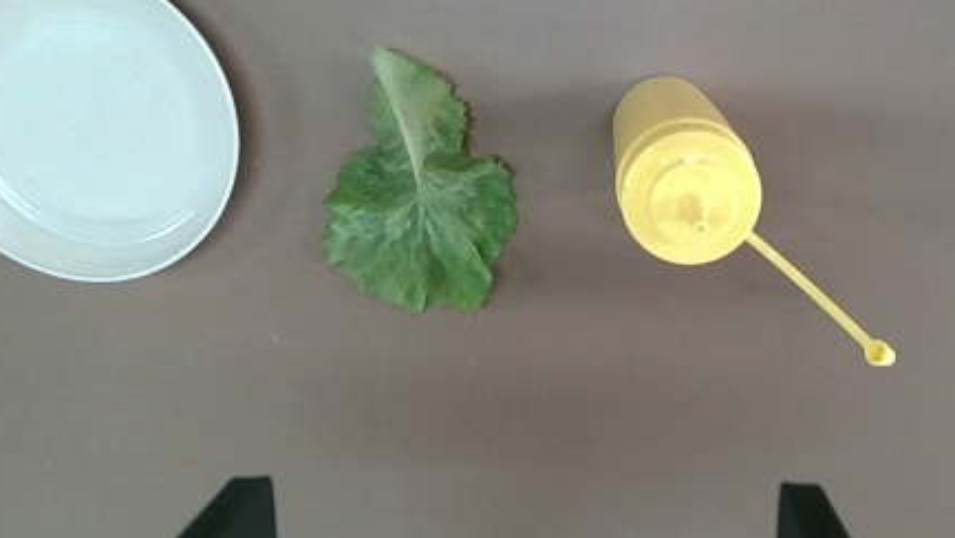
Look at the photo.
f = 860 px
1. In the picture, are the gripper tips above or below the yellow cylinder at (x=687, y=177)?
below
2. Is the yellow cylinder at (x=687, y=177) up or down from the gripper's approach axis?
up
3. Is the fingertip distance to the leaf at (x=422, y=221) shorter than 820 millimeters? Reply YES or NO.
YES
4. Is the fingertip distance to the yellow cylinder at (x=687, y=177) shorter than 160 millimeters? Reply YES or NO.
NO
